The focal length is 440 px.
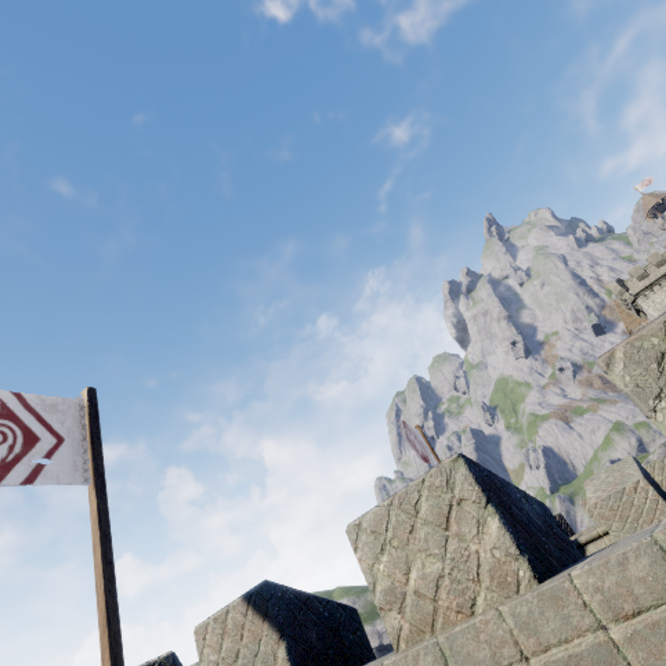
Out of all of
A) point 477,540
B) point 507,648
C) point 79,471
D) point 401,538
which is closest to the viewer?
point 507,648

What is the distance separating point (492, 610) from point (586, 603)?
0.58m

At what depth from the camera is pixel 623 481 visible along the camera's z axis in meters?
10.8

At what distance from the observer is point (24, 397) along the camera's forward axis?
20.2ft

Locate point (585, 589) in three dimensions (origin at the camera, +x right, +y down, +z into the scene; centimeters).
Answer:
(146, 149, 279)

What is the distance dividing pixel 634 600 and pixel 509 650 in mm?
827

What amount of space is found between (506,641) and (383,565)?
3.68 feet

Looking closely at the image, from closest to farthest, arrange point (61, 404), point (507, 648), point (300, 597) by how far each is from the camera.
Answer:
point (507, 648), point (300, 597), point (61, 404)

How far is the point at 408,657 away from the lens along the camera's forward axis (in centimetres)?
334

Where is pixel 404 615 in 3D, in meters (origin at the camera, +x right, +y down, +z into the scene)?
(0.54, 2.23, 3.70)

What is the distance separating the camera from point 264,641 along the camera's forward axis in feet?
14.7

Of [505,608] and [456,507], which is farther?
[456,507]

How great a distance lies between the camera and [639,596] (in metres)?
2.64

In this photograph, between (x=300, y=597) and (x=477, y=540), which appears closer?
(x=477, y=540)

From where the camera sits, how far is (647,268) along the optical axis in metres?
59.4

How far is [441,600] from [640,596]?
1.39 meters

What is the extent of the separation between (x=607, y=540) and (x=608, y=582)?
33.4 feet

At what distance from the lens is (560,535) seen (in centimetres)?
404

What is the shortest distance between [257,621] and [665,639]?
348 cm

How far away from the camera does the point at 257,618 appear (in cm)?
459

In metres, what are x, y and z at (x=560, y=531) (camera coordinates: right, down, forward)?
(1.96, 1.71, 4.11)

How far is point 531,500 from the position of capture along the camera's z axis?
4099 millimetres

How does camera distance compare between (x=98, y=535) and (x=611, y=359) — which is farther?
(x=98, y=535)
